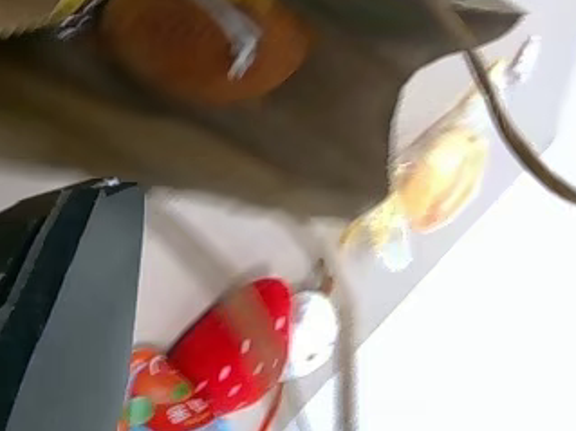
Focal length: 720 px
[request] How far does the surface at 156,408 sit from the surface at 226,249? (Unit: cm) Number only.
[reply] 9.6
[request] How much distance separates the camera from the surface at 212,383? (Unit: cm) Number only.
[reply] 43.0
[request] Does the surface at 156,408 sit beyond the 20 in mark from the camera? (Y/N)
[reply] N
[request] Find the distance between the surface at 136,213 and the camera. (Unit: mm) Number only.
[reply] 101
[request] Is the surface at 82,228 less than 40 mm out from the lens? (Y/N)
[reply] N
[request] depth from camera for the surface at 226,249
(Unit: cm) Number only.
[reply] 43.1
